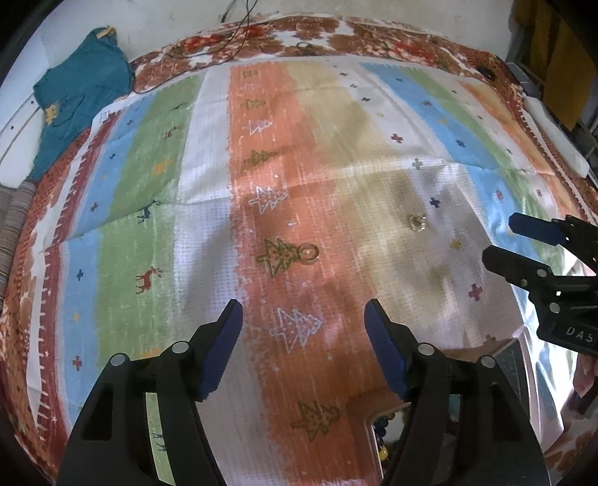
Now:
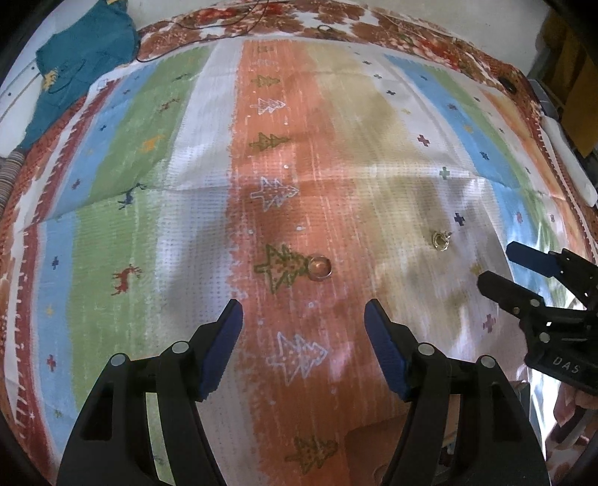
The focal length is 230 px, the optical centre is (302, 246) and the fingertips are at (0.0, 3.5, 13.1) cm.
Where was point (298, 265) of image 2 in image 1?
[291, 253]
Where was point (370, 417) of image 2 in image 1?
[367, 383]
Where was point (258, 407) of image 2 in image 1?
[264, 373]
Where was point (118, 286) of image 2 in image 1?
[141, 285]
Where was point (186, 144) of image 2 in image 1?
[191, 165]
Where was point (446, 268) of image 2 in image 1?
[425, 246]
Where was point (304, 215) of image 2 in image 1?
[294, 213]
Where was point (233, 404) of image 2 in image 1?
[242, 371]
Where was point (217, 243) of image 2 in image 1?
[224, 242]
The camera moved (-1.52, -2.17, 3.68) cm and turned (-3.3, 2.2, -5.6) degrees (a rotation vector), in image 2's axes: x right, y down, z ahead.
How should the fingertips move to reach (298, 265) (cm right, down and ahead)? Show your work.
In image 1: (291, 253)
Lens distortion: small
With the camera's turn undone = (291, 253) rotated by (3.3, -2.2, 5.6) degrees = (282, 238)
Disparity in y = 238 − 265 = -27 px
Pixels from centre = 238 − 246 = -8 px
Depth = (focal length × move down − pixels from centre × move ahead) ÷ disparity = (230 × (-2.17) − (-8) × 3.68) ÷ (-27) = (-499.1 − (-29.44)) ÷ (-27) = -469.66 ÷ (-27) = 17.4 cm
Right of the camera = (x − centre x) × depth ÷ focal length = (298 − 302) × 17.4 ÷ 230 = -0.3 cm
Down from the camera = (y − centre y) × depth ÷ focal length = (265 − 246) × 17.4 ÷ 230 = 1.4 cm
From the fingertips = (right, down, depth) − fingertips = (-0.3, 1.4, 17.4) − (0.0, 3.5, 13.1) = (-0.3, -2.1, 4.3) cm
Would closing now pinch that exact spot? no
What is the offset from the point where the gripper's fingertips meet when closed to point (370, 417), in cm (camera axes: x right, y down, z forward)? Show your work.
In image 1: (367, 383)
Lens distortion: too large to triangulate
Depth by eye ≈ 13.4 cm
Right of the camera ≈ 5.2 cm
Down from the camera ≈ 13.0 cm
From the fingertips = (right, down, depth) − fingertips = (5.2, 13.0, 13.4) − (0.0, 3.5, 13.1) = (5.2, 9.5, 0.3) cm
Would closing now pinch that exact spot? no
